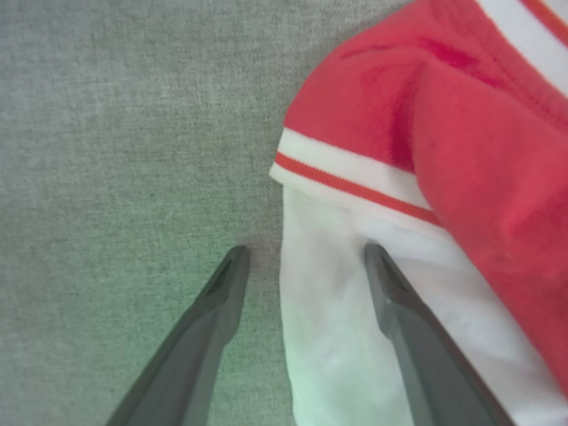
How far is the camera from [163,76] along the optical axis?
0.103 meters

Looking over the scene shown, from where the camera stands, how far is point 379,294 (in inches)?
3.27

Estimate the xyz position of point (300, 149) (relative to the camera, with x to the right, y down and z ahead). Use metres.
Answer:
(0.006, -0.022, 0.099)

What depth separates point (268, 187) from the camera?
106 mm

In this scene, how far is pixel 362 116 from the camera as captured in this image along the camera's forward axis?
0.310ft

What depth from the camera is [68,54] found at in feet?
0.343

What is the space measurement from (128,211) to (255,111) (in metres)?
0.060

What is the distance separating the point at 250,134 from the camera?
10.4 cm

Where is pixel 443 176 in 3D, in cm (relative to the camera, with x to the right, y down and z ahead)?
(5.3, -1.2, 9.2)

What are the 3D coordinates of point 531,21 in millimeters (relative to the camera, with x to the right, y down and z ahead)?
(86, -67, 87)

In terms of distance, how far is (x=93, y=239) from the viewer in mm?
115

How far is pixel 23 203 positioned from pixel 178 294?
0.222ft

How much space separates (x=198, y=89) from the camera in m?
0.103

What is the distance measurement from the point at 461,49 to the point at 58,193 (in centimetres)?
15.3

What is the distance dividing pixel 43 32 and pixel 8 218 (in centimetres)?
7.0

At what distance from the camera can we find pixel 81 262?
0.117 metres

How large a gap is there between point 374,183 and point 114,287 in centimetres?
10.6

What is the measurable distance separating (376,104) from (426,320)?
0.223 feet
